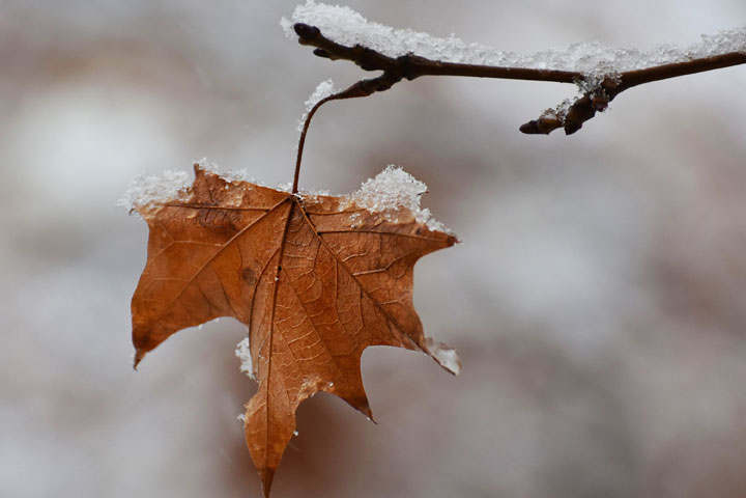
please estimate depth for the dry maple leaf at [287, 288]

Somewhere near 16.4 cm.

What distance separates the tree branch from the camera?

14.2 cm, roughly.

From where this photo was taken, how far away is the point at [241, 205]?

16.4 cm or so.

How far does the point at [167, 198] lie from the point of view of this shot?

The point at [167, 198] sits about 16.1 cm away.

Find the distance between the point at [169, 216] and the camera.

Its depth is about 16.1 cm.

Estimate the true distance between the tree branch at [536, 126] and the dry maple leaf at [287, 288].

approx 7.4 cm

